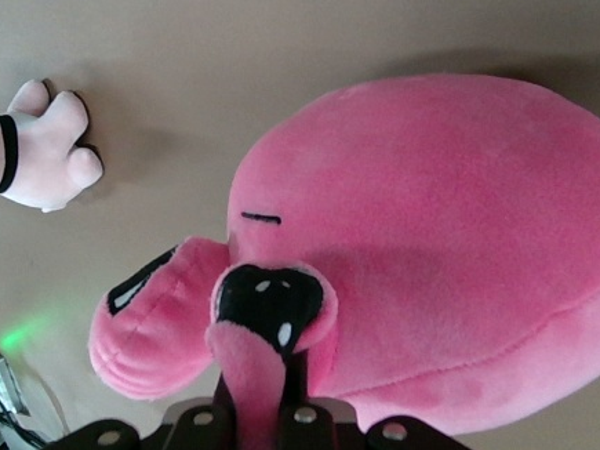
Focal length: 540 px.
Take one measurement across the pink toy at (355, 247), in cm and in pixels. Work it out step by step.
Actual size ≈ 13.8 cm
Endpoints: (285, 121), (460, 433)
Size in pixels = sqrt((460 - 285)^2 + (433 - 121)^2) = 358 px
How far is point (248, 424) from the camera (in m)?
0.12
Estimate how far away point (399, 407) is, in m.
0.17
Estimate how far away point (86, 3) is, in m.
0.44
